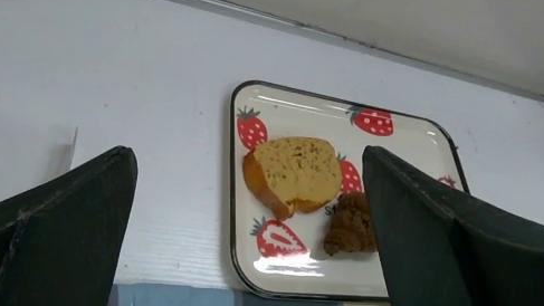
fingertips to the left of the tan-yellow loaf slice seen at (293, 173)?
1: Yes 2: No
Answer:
1
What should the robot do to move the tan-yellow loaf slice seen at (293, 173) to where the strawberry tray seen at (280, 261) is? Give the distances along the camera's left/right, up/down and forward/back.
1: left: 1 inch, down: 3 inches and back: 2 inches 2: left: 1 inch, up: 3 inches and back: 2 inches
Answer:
1
